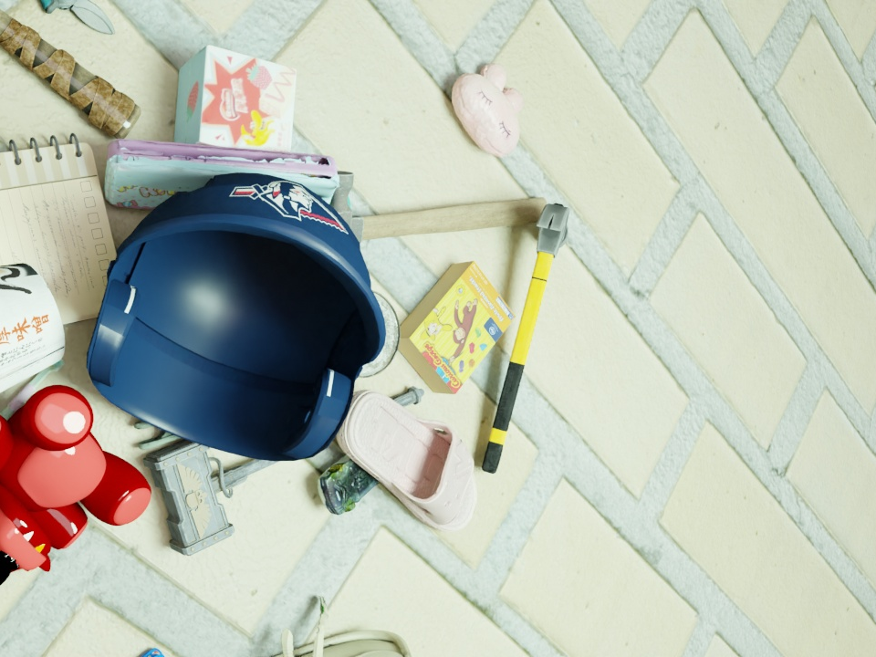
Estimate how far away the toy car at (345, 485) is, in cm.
89.3
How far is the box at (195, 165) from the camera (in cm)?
78.1
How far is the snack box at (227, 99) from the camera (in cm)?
80.5
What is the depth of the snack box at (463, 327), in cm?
95.8
